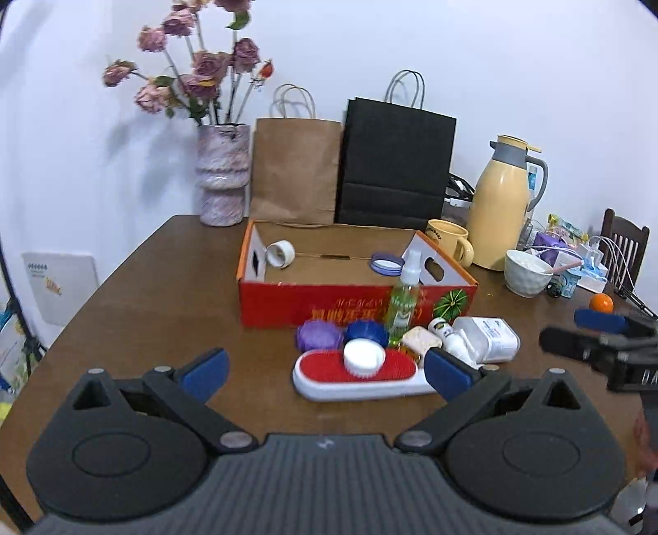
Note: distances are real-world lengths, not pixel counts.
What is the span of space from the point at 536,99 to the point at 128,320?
3.782 feet

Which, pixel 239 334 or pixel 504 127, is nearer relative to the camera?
pixel 239 334

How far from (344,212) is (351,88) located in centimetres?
32.4

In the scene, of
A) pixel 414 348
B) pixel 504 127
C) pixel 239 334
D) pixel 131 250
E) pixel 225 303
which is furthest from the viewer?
pixel 131 250

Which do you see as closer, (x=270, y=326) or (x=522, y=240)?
(x=270, y=326)

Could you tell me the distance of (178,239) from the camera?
0.607 metres

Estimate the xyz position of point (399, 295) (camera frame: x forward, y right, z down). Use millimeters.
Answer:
(355, 85, 24)

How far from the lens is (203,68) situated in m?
0.441

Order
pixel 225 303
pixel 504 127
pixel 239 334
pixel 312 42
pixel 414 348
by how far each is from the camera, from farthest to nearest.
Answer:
pixel 504 127
pixel 312 42
pixel 225 303
pixel 239 334
pixel 414 348

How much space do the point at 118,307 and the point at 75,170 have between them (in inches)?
26.18

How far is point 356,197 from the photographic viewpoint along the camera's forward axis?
27.25 inches

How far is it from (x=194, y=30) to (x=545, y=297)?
1.070m

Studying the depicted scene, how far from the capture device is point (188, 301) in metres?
0.417

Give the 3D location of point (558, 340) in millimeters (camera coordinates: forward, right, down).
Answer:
(163, 158, 45)

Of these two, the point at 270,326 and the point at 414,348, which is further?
the point at 270,326

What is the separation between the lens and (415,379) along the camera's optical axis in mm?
301

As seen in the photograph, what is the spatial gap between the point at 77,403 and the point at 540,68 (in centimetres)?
116.3

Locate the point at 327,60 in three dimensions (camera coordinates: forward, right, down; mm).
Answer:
(626, 0, -528)

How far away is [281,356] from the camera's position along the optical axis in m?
0.347

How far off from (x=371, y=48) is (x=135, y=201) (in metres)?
0.765

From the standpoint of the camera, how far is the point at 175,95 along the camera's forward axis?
0.525m

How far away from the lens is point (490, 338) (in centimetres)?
34.1

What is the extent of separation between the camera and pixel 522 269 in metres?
0.520
